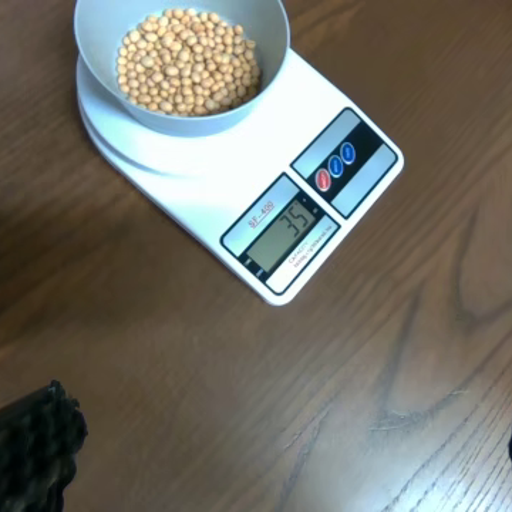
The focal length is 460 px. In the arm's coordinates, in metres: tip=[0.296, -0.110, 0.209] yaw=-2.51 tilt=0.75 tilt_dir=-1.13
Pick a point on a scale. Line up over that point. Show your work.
Scale: pixel (266, 187)
Spot straight below the gripper: (242, 396)
Gap right in the picture ≈ 0.010 m
Gap up in the picture ≈ 0.137 m
Picture right, in the arm's axes = (cos(yaw), sin(yaw)) = (cos(-2.51), sin(-2.51)) = (-0.807, -0.590)
Picture up, in the arm's axes = (-sin(yaw), cos(yaw)) = (0.590, -0.807)
Move = gap right × picture right + gap up × picture up = 0.010 × (-0.807, -0.590) + 0.137 × (0.590, -0.807) = (0.073, -0.116) m
Goal = tip + move = (0.296, -0.110) + (0.073, -0.116) = (0.369, -0.226) m
Distance to move = √(0.073² + (-0.116)²) = 0.137 m
Lined up before moving (within 0.02 m)? 0.137 ≥ 0.02, so no
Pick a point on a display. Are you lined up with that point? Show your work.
Display: pixel (295, 221)
Spot straight below the gripper: (242, 396)
Gap right in the picture ≈ 0.030 m
Gap up in the picture ≈ 0.116 m
Picture right, in the arm's axes = (cos(yaw), sin(yaw)) = (cos(-2.51), sin(-2.51)) = (-0.807, -0.590)
Picture up, in the arm's axes = (-sin(yaw), cos(yaw)) = (0.590, -0.807)
Move = gap right × picture right + gap up × picture up = 0.030 × (-0.807, -0.590) + 0.116 × (0.590, -0.807) = (0.044, -0.111) m
Goal = tip + move = (0.296, -0.110) + (0.044, -0.111) = (0.340, -0.221) m
Distance to move = √(0.044² + (-0.111)²) = 0.119 m
Lined up (within 0.02 m)? 0.119 ≥ 0.02, so no
